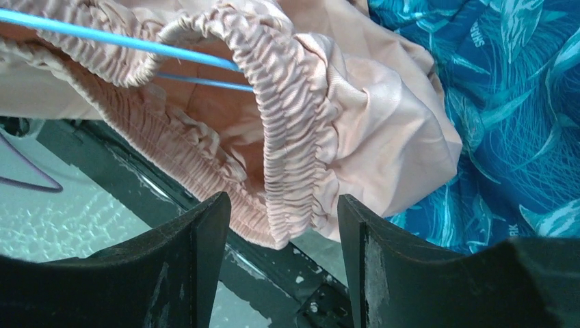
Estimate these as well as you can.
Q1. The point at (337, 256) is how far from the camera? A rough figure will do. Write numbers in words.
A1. forty-one centimetres

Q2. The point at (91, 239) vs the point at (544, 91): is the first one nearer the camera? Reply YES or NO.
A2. NO

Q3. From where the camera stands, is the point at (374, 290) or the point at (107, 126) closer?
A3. the point at (374, 290)

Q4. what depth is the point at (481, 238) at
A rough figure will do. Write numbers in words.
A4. twenty-six centimetres

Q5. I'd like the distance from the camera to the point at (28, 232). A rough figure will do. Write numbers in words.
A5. forty-six centimetres

